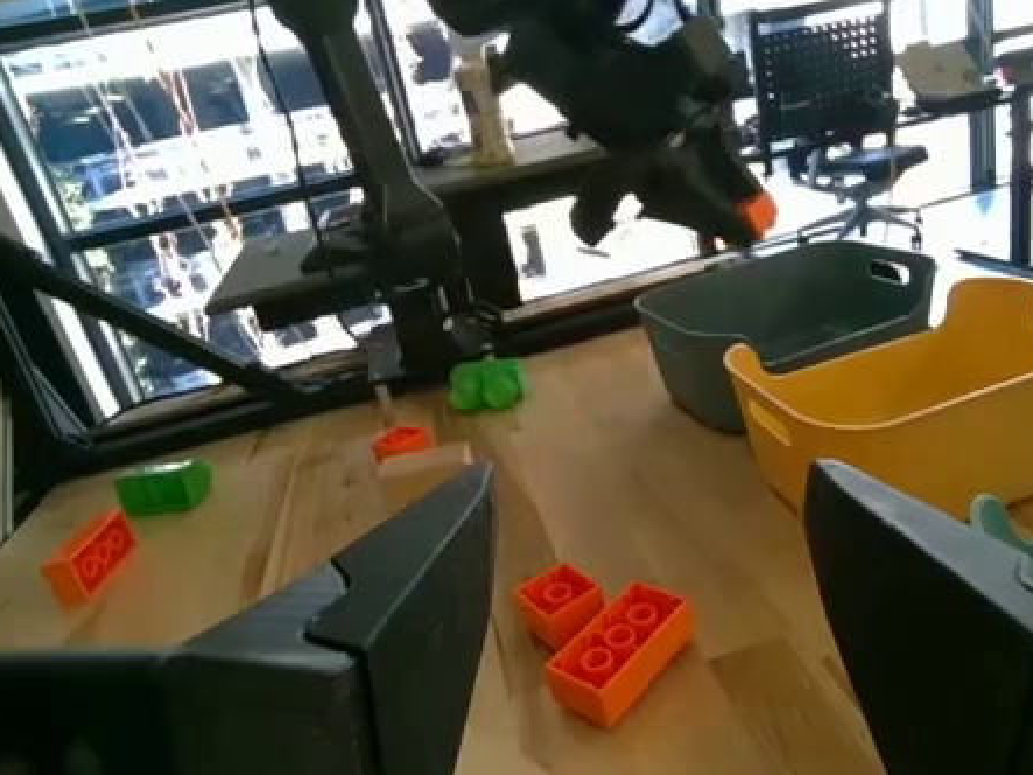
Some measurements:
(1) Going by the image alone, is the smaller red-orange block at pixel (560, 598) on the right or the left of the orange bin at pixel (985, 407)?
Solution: left
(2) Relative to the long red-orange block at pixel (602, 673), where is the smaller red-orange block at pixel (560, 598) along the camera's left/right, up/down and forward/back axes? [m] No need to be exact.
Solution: 0.02 meters left; 0.01 meters up; 0.06 meters forward
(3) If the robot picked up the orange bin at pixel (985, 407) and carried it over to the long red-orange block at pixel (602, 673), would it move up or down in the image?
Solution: down
